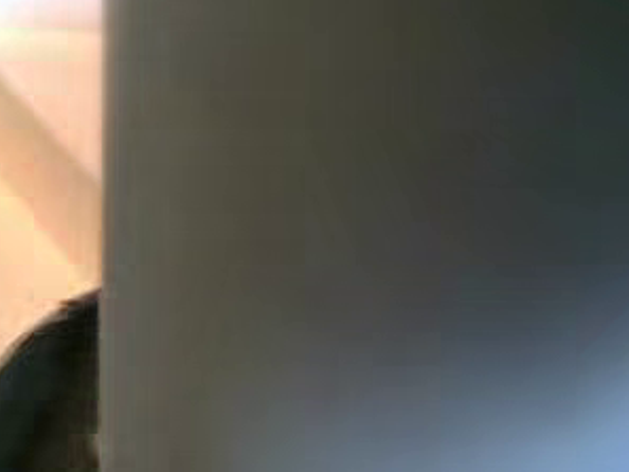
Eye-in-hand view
Question: How far is the spot at (x=399, y=269) from the spot at (x=608, y=189), in cm? Leave out the unit.
Answer: 1.3

Question: Let me know whether the spot at (x=409, y=70) is farther from the camera than 10 cm. Write 1 for yes and 0 for no.
Answer: 0

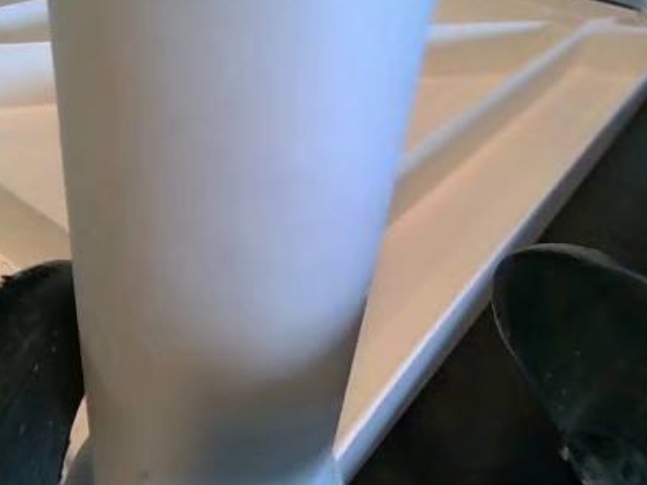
Question: How far is the spot at (x=366, y=454) from the spot at (x=178, y=160), in cm? Leave out the unit.
Answer: 11.9

Question: Let me know whether the spot at (x=178, y=160) is farther from the camera than 3 cm. Write 1 for yes and 0 for no.
Answer: 1

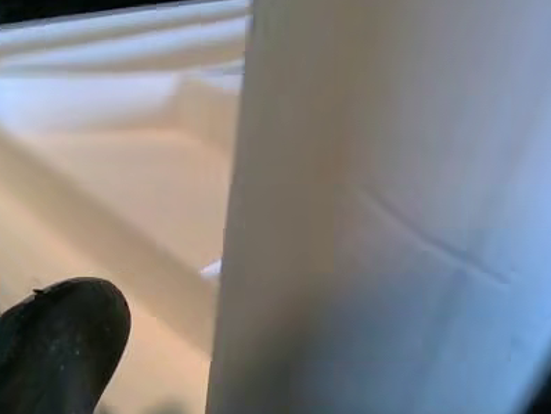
Question: How far is the spot at (x=18, y=371) from the spot at (x=82, y=234), in cm? Leave out the unit.
Answer: 13.8

Question: Let me know whether the spot at (x=14, y=367) is farther from the camera than 4 cm. Write 1 for yes and 0 for no.
Answer: 1

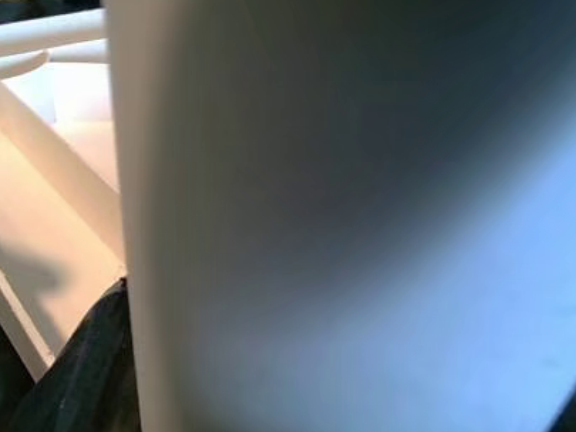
Question: How far is the spot at (x=61, y=209) from the spot at (x=19, y=267), in cm? Leave out the unit.
Answer: 4.1

Question: Let me know whether the spot at (x=61, y=209) is farther from the camera than 50 cm. Write 1 for yes and 0 for no.
Answer: 0

